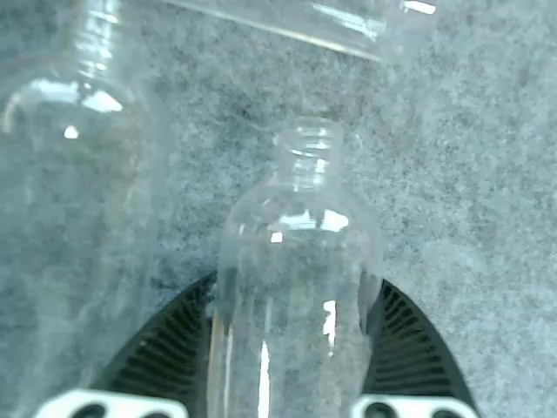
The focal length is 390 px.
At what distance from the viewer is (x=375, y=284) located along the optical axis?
12.1 centimetres

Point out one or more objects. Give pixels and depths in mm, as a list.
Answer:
- bottle (296,260): 120 mm

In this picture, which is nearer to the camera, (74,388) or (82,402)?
(82,402)

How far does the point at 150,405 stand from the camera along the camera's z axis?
0.250ft

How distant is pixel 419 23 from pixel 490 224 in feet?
0.26

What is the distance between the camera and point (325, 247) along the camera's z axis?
0.402 ft

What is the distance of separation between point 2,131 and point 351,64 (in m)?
0.11

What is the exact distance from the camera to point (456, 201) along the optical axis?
0.474 feet

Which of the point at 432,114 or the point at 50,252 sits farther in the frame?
the point at 432,114

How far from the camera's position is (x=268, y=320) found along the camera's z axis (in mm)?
117

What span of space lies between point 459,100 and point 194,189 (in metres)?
0.10

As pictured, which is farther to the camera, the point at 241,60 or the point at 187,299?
the point at 241,60

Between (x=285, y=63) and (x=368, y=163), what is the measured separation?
0.04m

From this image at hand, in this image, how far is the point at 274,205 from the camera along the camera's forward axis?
0.12 meters

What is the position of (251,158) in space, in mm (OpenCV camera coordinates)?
(-12, -17, 130)

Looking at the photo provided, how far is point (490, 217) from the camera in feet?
0.48

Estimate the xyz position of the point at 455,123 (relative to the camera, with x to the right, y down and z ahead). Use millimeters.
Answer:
(62, -32, 146)

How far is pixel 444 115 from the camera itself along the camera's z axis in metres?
0.14
